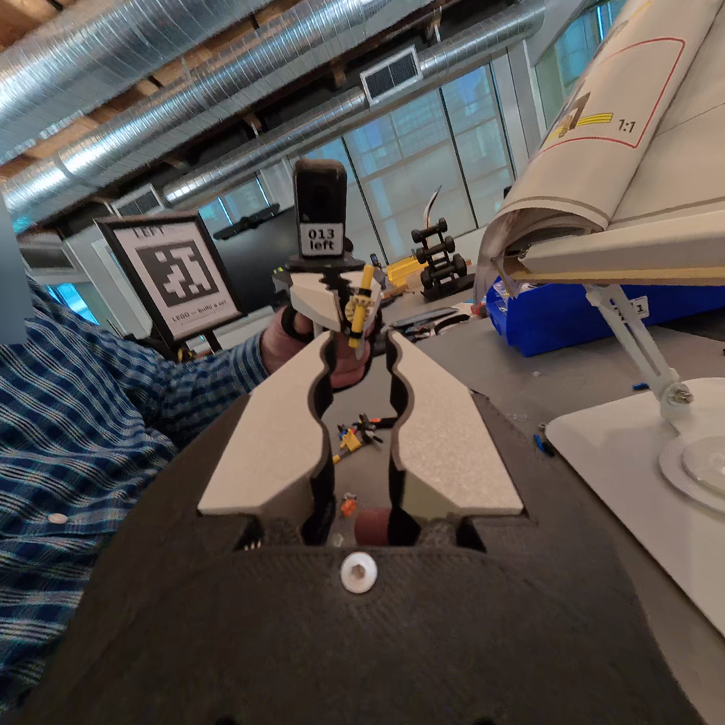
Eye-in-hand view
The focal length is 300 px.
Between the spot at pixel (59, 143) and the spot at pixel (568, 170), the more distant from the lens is the spot at pixel (59, 143).
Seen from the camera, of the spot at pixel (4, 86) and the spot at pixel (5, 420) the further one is the spot at pixel (4, 86).
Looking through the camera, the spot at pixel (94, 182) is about 3.18 m away.
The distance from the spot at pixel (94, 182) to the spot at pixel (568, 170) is 4.54 m.
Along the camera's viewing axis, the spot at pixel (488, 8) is 3.63 m out.
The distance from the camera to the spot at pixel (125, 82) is 2.33 m.
